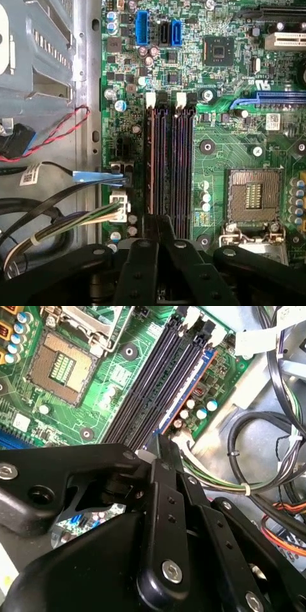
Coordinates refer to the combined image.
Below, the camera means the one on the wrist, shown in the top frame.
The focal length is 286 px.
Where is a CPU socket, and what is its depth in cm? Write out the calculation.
Location: (253, 193)
Edges: (227, 195), (279, 195)
Size in pixels = 279 - 227 = 52 px
True size ≈ 4.1 cm
Depth = focal length × true size / size in pixels = 286 × 4.1 / 52 = 22.5 cm
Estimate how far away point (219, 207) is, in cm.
22.2
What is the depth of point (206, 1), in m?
0.204
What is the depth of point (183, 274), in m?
0.089
